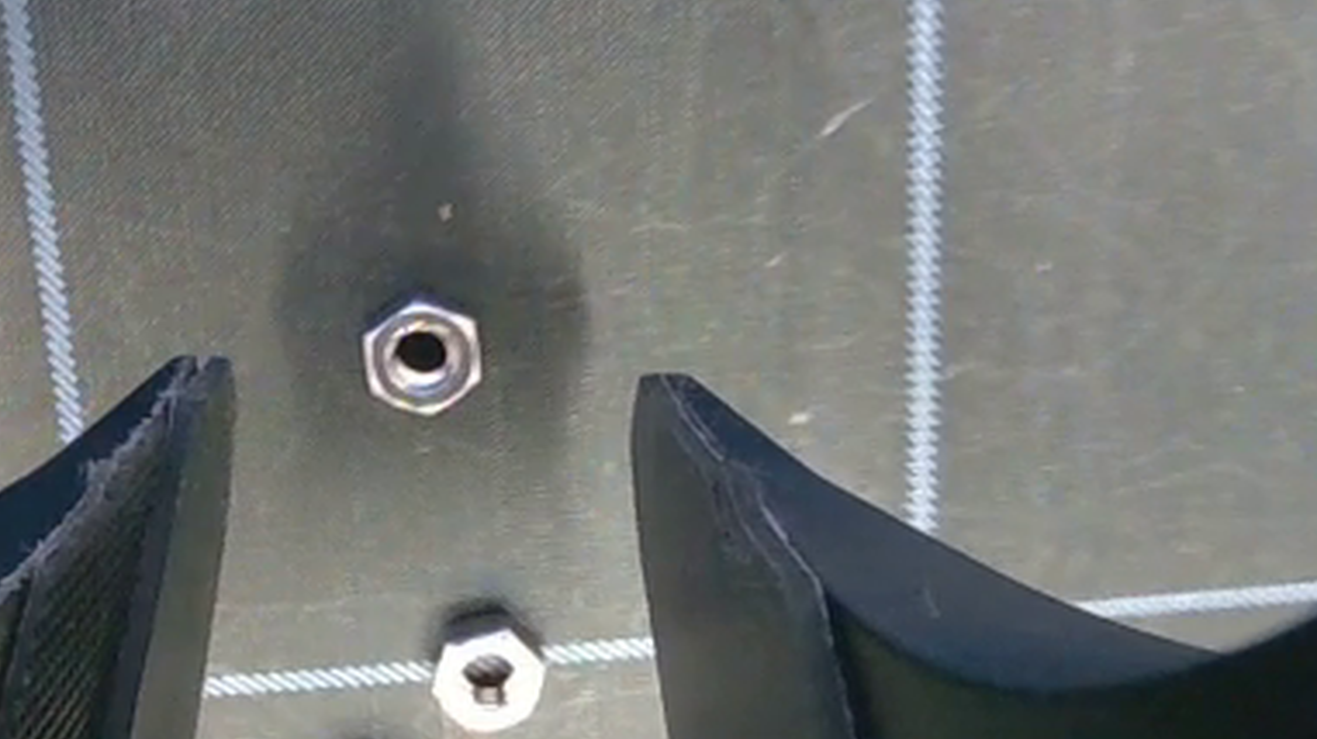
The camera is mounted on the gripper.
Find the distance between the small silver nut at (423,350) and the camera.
17.2 centimetres.
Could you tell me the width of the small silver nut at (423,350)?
1.5 centimetres.
